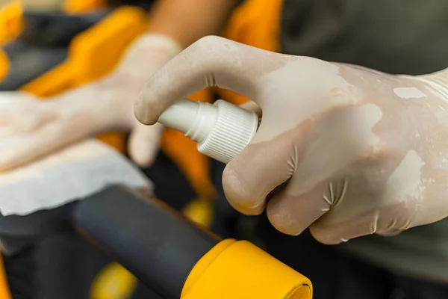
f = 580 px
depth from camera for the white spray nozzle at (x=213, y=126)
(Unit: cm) approx. 21.5 cm
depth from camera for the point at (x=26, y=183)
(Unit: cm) approx. 27.4 cm
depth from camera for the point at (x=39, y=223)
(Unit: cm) approx. 26.6 cm
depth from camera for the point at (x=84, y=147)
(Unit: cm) approx. 31.8 cm
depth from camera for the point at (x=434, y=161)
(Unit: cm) approx. 21.5 cm
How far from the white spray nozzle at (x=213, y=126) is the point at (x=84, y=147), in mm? approx. 127 mm
